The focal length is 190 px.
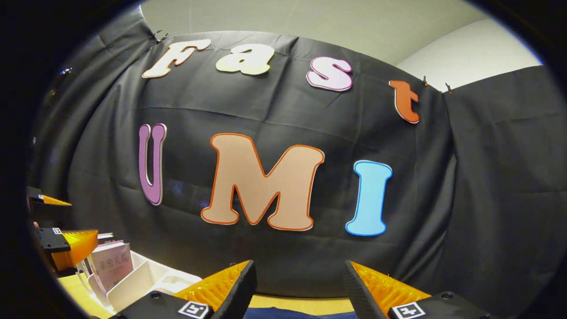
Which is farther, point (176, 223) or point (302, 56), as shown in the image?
point (302, 56)

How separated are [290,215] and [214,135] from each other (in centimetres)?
38.0

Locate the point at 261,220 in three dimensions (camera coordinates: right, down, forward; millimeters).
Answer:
(-69, 207, 536)

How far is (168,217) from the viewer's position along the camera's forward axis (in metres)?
0.53

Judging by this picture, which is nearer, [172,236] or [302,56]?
[172,236]

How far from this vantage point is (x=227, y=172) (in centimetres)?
54.6

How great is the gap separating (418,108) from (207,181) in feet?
3.36

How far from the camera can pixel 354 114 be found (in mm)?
661

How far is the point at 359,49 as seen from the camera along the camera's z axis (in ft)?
3.98

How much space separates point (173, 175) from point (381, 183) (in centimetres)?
71.9

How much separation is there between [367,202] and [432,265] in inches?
20.67

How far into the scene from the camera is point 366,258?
0.52 metres

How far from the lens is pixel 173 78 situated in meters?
0.62

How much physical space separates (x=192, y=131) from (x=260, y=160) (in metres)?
0.27

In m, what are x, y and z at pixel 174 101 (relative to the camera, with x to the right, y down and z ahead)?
(-0.420, -0.265, 0.597)

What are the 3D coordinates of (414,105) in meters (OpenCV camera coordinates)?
(0.652, -0.351, 0.755)

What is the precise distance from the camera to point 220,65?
2.142ft

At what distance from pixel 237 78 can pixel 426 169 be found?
88.5 cm

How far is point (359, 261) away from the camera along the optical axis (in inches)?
20.50

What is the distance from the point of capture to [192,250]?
0.52 m
